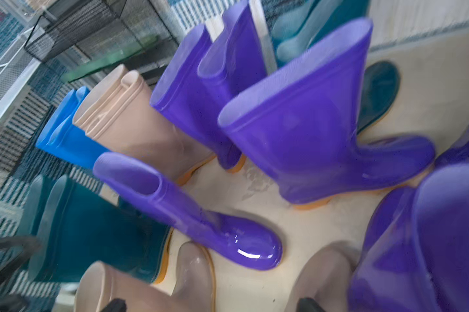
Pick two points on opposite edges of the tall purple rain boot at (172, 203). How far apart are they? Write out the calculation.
Real size: about 35.2 cm
Edge pixels: (95, 163), (280, 260)
Apparent size = sqrt((280 - 95)^2 + (260 - 163)^2) = 209 px
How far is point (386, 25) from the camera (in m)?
0.494
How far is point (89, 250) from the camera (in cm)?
37.1
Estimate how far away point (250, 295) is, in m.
0.426
